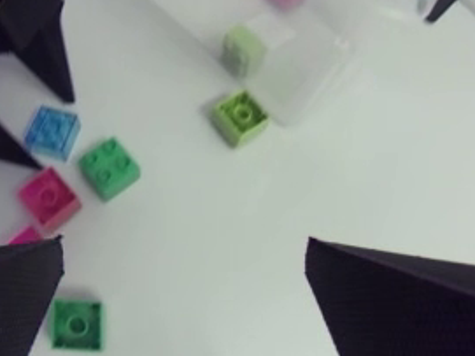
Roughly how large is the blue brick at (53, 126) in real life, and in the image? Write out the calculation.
Physical size ≈ 3.5 cm
Endpoints: (45, 156), (58, 110)
Size in the image = sqrt((58 - 45)^2 + (156 - 110)^2) = 48 px
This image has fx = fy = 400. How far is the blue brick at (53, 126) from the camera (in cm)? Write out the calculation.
Depth = focal length * physical size / size in the image = 400 * 3.5 / 48 = 29.2 cm
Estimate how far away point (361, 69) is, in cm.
36.4
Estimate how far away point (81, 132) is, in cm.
30.2
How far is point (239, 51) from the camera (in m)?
0.307
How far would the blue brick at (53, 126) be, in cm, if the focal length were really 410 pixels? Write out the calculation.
Depth = focal length * physical size / size in the image = 410 * 3.5 / 48 = 29.9 cm
